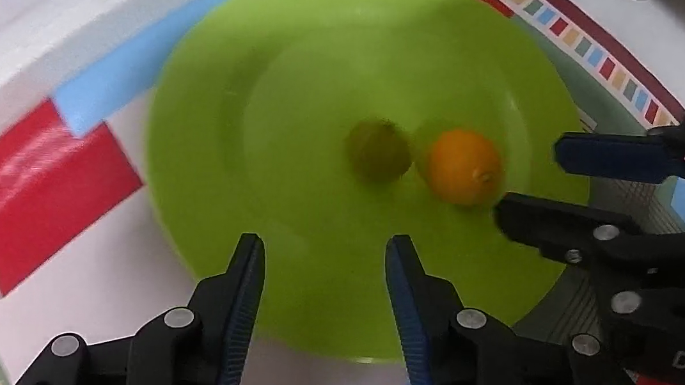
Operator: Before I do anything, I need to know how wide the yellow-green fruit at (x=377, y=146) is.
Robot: About 0.028 metres.
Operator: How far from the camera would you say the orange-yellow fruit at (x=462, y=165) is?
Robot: About 0.155 metres.
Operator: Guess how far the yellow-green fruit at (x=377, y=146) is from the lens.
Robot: About 0.172 metres.
